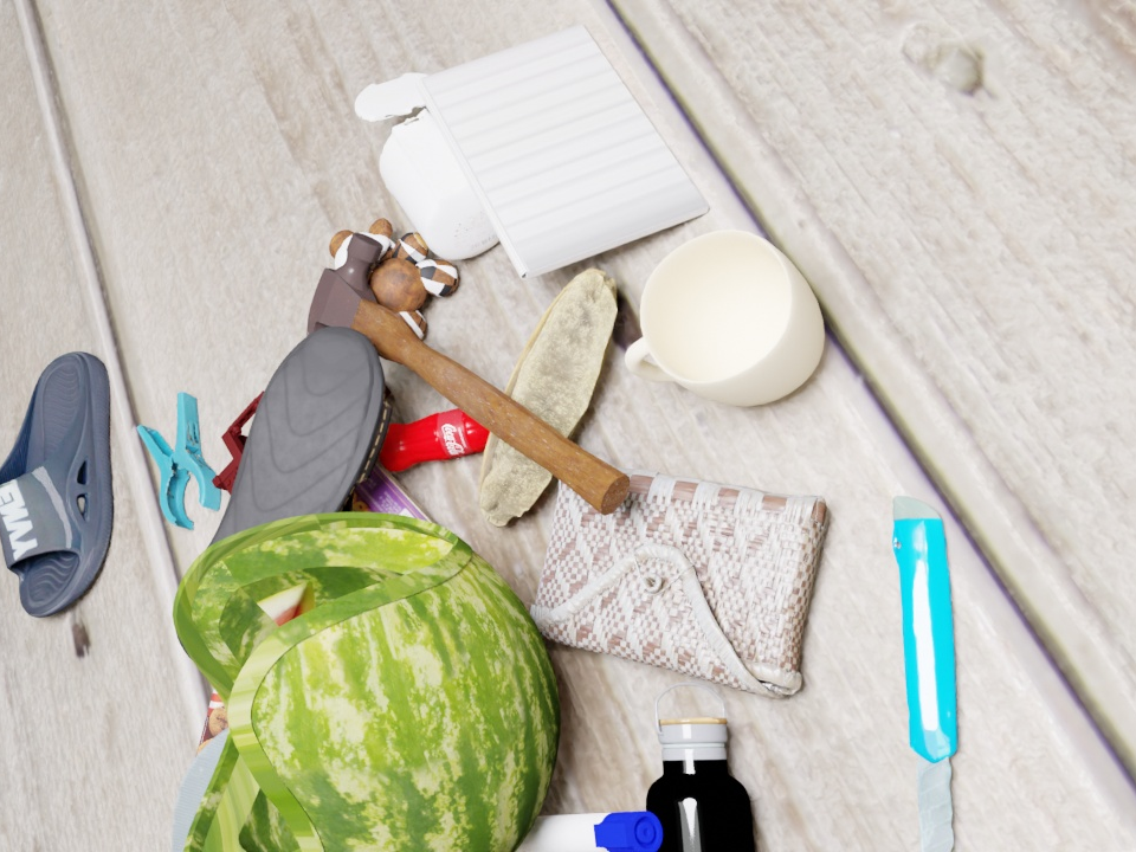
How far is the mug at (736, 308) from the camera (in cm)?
68.4
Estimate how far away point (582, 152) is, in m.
0.802
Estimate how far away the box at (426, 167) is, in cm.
86.5
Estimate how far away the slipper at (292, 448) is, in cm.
79.0
